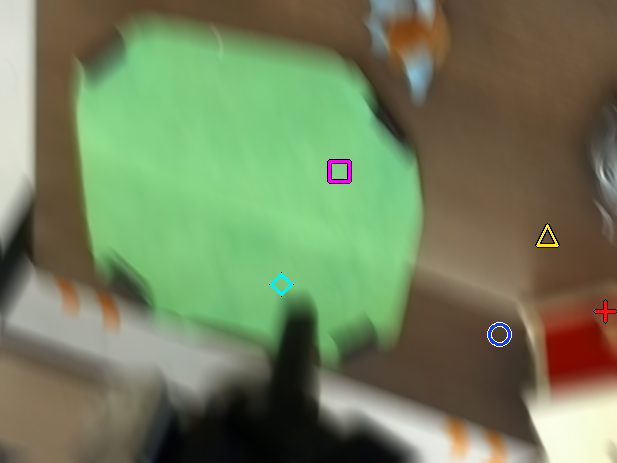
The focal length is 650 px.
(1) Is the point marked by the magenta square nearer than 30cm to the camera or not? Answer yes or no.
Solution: No.
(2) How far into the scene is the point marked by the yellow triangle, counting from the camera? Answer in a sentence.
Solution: Looking through the camera, the point marked by the yellow triangle is about 51.2cm away.
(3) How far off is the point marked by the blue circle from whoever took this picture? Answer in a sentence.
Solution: The camera is separated from the point marked by the blue circle by 58.0cm.
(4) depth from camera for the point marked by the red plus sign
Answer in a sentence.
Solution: The image puts the point marked by the red plus sign at a depth of 51.8cm.
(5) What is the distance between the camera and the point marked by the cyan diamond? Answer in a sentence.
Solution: From where the picture was taken, the point marked by the cyan diamond is about 61.4cm away.
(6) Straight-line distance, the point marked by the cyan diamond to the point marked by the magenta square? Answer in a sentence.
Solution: The point marked by the cyan diamond and the point marked by the magenta square sit about 13.7cm from each other.
